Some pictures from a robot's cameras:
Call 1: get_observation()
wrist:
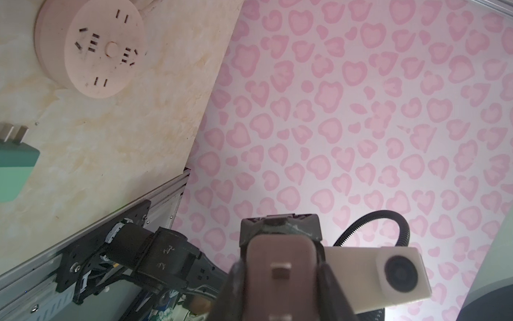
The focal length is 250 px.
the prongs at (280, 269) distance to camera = 8.8 cm
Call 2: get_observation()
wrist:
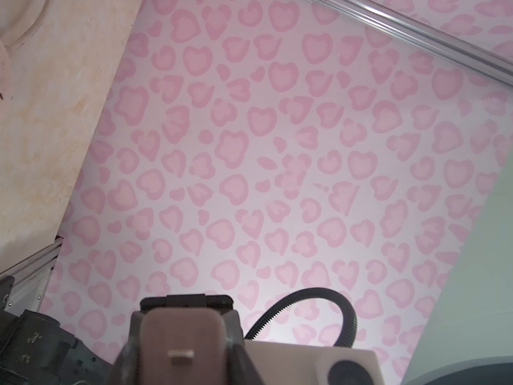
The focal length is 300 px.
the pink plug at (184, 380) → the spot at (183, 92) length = 69.8 cm
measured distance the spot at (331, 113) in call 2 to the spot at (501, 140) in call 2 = 41.6 cm
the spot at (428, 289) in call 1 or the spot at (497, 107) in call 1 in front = The spot at (428, 289) in call 1
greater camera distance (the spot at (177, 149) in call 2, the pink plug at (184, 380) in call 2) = The spot at (177, 149) in call 2
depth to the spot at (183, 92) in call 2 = 70.3 cm
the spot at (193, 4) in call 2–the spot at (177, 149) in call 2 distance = 32.1 cm
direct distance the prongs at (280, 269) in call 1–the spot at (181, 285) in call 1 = 40.2 cm
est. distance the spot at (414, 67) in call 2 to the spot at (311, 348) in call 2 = 80.2 cm
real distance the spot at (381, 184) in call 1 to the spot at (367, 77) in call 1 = 30.4 cm
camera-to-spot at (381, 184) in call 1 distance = 72.2 cm
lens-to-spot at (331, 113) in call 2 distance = 79.3 cm
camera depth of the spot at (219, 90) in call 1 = 73.2 cm
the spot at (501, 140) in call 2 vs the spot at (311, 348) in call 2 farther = The spot at (501, 140) in call 2
